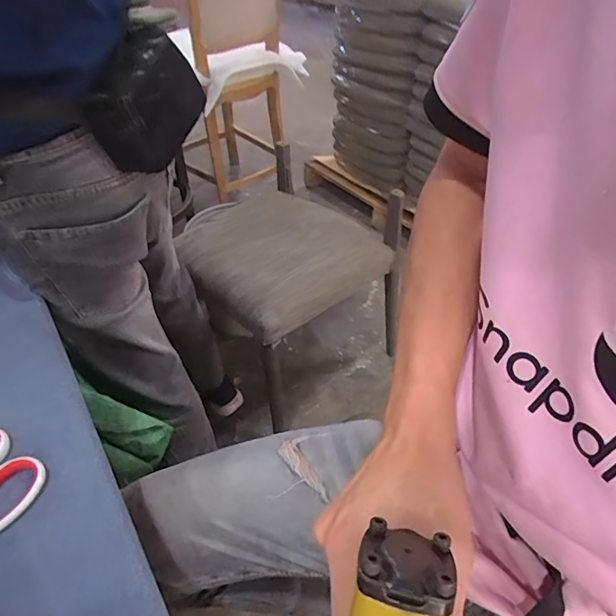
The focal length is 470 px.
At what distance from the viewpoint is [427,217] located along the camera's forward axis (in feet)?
1.296

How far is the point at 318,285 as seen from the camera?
3.424ft

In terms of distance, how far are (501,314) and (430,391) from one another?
69 millimetres

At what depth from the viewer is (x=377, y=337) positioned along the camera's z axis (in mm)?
1528

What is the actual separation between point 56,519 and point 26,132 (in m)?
0.389

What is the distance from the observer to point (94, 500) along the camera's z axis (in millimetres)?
388

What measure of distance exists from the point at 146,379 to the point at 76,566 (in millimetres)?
444

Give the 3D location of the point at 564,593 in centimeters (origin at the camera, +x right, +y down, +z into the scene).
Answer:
(18.8, 20.9, 34.3)

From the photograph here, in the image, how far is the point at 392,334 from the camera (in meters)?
1.492

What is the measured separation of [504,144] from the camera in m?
0.266

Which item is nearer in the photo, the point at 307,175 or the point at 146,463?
the point at 146,463

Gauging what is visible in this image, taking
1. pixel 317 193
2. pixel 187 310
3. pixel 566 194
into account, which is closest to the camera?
pixel 566 194

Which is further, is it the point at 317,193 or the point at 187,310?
the point at 317,193

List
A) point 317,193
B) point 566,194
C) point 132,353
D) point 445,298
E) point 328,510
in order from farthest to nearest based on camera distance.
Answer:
1. point 317,193
2. point 132,353
3. point 445,298
4. point 328,510
5. point 566,194

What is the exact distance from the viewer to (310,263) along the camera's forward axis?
109.8cm

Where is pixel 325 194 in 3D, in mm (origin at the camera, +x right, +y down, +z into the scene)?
(76, -508, 2100)

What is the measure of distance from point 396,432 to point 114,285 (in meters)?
0.468

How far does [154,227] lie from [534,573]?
62.7cm

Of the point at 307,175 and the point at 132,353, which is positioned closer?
the point at 132,353

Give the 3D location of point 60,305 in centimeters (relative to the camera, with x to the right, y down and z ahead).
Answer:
(-32.5, -0.3, 61.6)

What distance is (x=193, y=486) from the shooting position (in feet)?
1.551

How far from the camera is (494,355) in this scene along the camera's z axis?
31.8 cm

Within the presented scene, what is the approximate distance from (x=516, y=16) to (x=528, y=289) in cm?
14.5
